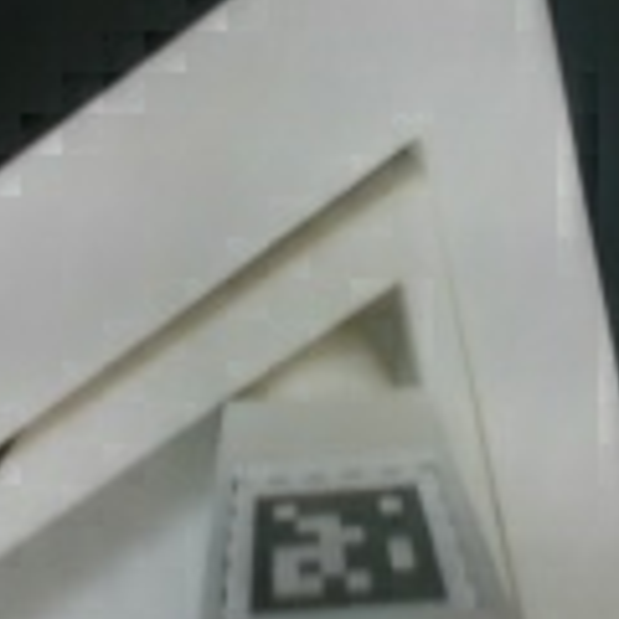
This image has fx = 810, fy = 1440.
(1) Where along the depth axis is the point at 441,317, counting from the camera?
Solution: 4.5 in.
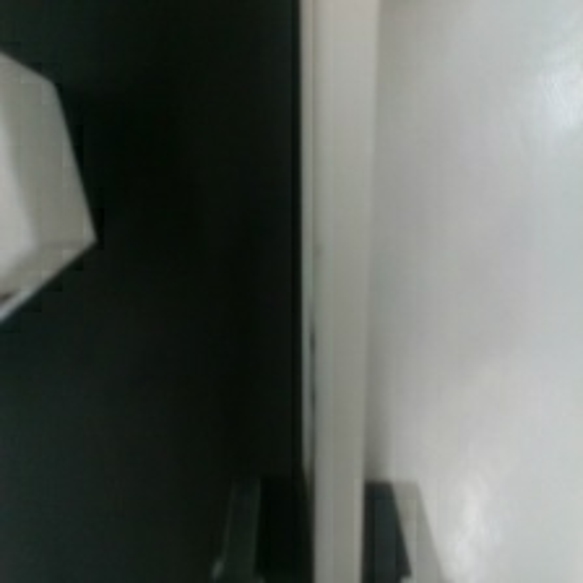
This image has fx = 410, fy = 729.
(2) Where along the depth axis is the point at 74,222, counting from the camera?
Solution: 4.6 in.
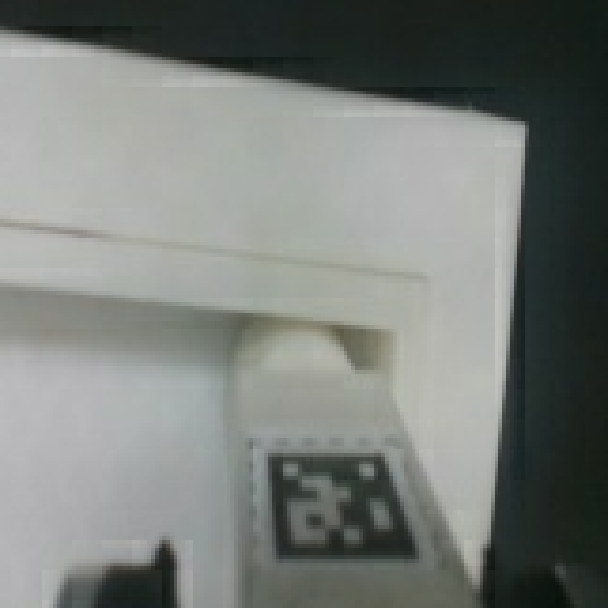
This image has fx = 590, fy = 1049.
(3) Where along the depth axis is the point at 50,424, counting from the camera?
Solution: 5.8 in.
